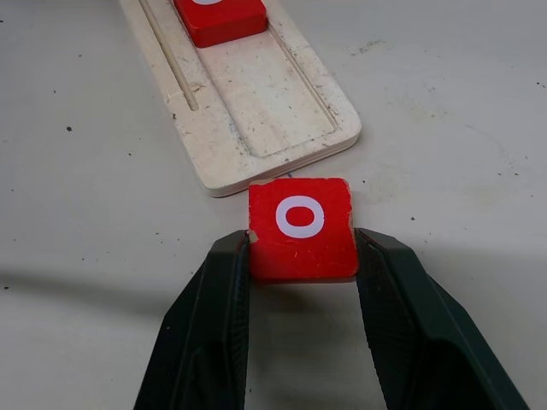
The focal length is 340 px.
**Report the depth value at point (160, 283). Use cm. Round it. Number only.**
9

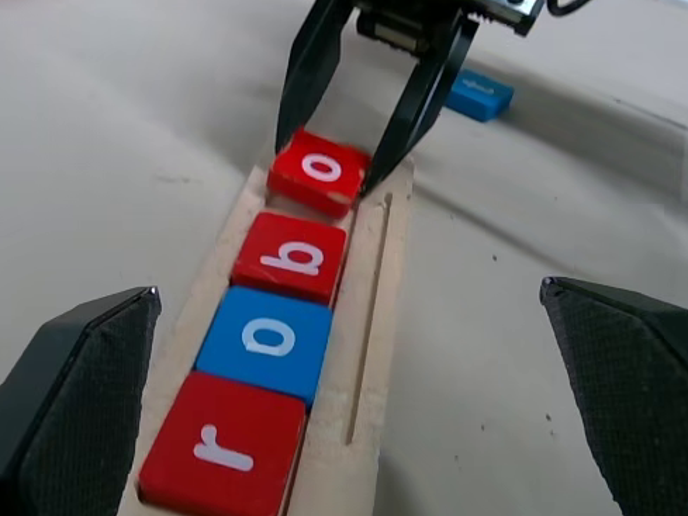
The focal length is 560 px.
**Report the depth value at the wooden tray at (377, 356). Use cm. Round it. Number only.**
16

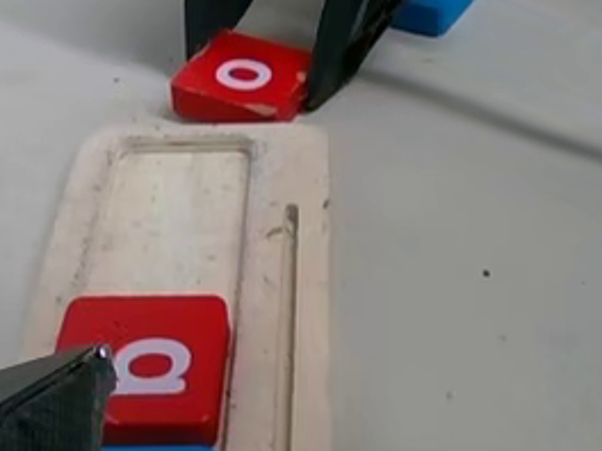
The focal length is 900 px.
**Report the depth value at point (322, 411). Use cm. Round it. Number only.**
16

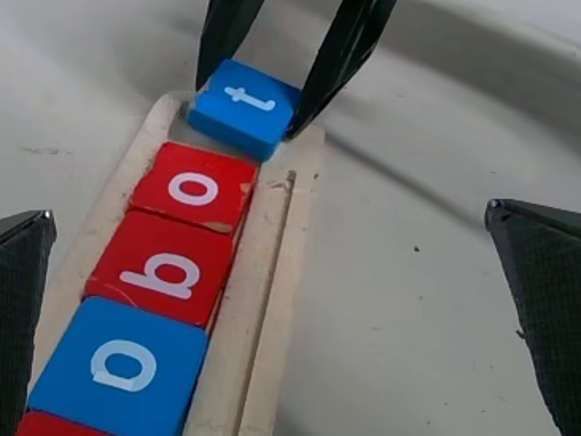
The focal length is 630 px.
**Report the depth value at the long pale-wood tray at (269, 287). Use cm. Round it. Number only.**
17

